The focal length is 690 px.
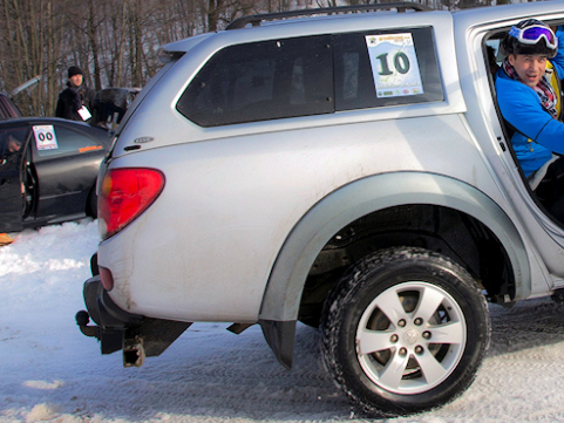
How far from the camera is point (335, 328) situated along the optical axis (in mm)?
3103

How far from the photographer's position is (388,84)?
326cm

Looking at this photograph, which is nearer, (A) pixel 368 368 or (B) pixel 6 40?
(A) pixel 368 368

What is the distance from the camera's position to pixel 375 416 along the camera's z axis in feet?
10.6

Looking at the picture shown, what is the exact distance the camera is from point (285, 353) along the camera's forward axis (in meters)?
3.15

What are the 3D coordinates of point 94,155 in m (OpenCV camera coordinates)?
(-2.30, -0.69, 8.51)

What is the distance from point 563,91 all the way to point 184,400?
316 cm

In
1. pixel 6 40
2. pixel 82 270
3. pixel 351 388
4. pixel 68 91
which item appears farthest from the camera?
pixel 6 40

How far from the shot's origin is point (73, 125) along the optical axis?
8.63 metres

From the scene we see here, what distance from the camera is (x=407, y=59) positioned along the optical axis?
3321mm

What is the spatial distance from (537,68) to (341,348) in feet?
5.78

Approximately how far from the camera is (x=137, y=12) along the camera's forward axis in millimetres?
29794

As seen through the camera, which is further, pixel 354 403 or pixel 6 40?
pixel 6 40

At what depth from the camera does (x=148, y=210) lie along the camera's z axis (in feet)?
9.86

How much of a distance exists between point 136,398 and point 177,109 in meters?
1.67

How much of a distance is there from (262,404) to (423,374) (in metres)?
0.89

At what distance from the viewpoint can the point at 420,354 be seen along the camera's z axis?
3.21m

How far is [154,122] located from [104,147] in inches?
225

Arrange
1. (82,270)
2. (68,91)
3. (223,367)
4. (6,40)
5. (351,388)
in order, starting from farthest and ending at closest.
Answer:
(6,40) > (68,91) > (82,270) > (223,367) > (351,388)

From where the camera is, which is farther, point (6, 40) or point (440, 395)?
point (6, 40)

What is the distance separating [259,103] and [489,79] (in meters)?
1.15

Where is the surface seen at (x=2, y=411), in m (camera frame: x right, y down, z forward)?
(-1.52, 1.09, 3.70)

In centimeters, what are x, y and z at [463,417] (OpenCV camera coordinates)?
(85, 97, 322)
